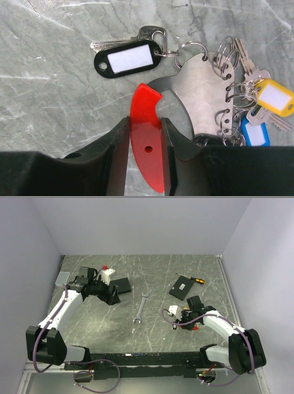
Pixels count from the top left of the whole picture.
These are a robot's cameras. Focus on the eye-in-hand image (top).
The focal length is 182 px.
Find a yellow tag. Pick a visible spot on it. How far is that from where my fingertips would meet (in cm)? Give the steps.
Where the fingertips would meet: at (146, 122), depth ≈ 14.9 cm
Yellow tag: at (275, 97), depth ≈ 14.8 cm
Forward = object depth − fingertip depth = 14.8 − 14.9 = -0.1 cm
Right of the fingertips ≈ 10.7 cm
Down from the fingertips ≈ -2.1 cm
Distance = √(forward² + right² + down²) = √((-0.1)² + 10.7² + (-2.1)²) = 10.9 cm
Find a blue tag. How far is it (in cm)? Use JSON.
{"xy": [254, 134], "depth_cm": 16.1}
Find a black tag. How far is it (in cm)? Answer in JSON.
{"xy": [127, 59], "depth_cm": 12.9}
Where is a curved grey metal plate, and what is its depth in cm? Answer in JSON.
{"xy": [200, 92], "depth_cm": 14.6}
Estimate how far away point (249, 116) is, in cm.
15.7
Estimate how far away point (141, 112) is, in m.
0.14
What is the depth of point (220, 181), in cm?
3.1
